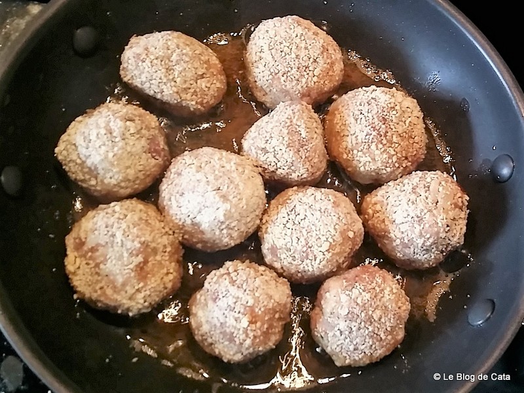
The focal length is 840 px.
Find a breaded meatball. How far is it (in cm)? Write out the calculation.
Location: (124, 257)
Edges: (66, 249), (181, 267)
Span in the image = √((181 − 66)² + (267 − 249)²) = 116 px
Physical span ≈ 5.6 cm
Distance from the camera = focal length × physical span ÷ span in the image = 840 × 5.6 ÷ 116 = 40.6 cm
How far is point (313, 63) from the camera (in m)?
0.44
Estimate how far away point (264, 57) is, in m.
0.44
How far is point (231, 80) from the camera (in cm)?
46.7
